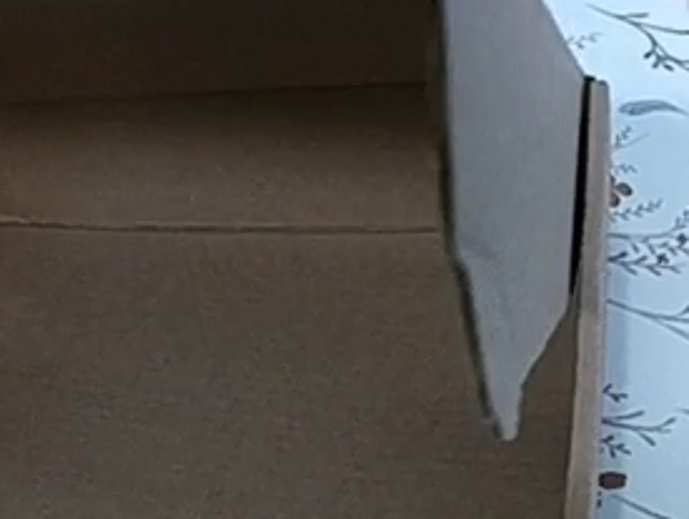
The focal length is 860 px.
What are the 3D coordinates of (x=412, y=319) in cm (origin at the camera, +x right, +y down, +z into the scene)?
(2.1, 1.9, 26.6)

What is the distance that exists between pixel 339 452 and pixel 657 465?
92 mm

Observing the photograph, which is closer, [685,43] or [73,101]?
[73,101]

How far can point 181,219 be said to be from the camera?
30.5 centimetres

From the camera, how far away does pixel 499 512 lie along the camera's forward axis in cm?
22.8

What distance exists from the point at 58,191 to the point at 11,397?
78 millimetres

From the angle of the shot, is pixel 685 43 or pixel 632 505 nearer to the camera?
pixel 632 505

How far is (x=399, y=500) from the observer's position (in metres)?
0.237

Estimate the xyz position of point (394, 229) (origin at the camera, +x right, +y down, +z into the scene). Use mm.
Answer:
(17, -10, 284)

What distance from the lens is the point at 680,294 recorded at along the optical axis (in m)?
0.253

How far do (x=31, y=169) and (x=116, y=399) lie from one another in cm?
9.1

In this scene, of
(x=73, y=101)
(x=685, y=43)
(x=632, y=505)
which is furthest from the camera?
(x=685, y=43)

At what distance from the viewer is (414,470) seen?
24.1 centimetres

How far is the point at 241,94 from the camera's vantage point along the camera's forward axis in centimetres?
24.7

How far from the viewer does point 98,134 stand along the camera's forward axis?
0.911 feet

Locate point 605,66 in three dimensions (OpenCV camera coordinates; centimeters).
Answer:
(9.8, -7.2, 30.6)

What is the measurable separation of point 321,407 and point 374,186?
7.1 centimetres

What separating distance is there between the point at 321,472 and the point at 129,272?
0.354ft

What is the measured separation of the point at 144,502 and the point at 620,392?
149 millimetres

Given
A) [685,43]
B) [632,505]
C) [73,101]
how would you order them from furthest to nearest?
[685,43]
[73,101]
[632,505]

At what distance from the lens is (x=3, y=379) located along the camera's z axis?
292 mm

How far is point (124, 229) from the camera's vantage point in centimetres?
31.7
